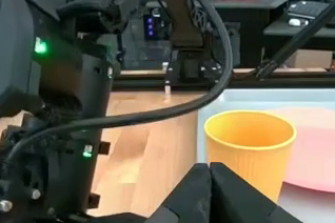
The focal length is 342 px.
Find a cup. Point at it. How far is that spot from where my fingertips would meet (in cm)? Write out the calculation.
Where the fingertips would meet: at (207, 178), depth ≈ 11.0 cm
Cup: at (248, 149), depth ≈ 26.5 cm
Forward = object depth − fingertip depth = 26.5 − 11.0 = 15.5 cm
Right of the fingertips ≈ 4.7 cm
Down from the fingertips ≈ 0.5 cm
Total distance = √(forward² + right² + down²) = √(15.5² + 4.7² + 0.5²) = 16.2 cm
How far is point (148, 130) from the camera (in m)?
0.56
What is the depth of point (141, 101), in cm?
68.3
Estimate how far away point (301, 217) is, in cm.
34.5
